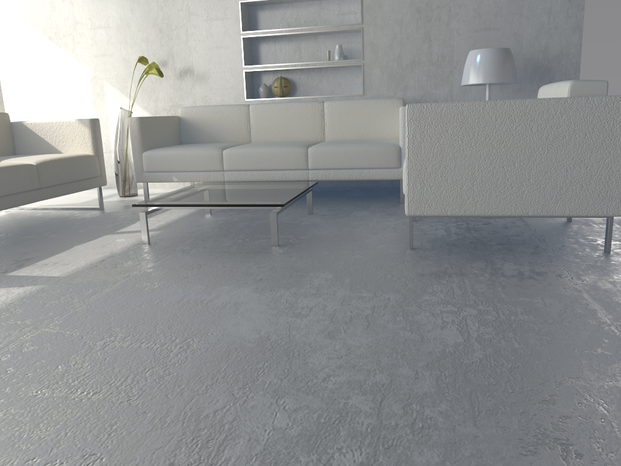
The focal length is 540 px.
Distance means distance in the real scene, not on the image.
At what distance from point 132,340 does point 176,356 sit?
0.18m

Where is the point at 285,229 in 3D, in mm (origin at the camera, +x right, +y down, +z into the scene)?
(-128, -17, 2733)

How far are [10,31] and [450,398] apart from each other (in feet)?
16.0

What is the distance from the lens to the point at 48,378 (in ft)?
4.06

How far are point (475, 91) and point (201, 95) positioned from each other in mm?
2112

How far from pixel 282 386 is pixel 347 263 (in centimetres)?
97

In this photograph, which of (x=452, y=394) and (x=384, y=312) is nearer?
(x=452, y=394)

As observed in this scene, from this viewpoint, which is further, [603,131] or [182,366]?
[603,131]

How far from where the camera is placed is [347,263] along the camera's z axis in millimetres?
2080

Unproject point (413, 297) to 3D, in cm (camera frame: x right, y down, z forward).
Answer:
(32, 20, 168)

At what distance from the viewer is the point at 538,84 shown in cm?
378

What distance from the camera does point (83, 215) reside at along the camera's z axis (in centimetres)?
339

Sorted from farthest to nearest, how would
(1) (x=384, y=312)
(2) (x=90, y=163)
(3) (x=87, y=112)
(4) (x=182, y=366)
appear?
(3) (x=87, y=112)
(2) (x=90, y=163)
(1) (x=384, y=312)
(4) (x=182, y=366)

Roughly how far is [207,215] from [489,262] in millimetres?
1758

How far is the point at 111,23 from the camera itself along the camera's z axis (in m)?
4.33

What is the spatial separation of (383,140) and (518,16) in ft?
4.35

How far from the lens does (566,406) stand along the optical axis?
1.04 metres

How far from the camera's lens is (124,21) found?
4.30 meters

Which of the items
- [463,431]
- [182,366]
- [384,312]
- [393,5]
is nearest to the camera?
[463,431]

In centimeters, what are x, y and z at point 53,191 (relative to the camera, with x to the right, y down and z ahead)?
(-147, -24, 308)

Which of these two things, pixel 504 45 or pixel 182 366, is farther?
pixel 504 45

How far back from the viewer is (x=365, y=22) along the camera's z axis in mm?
3924

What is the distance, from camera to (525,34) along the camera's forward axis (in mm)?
3726
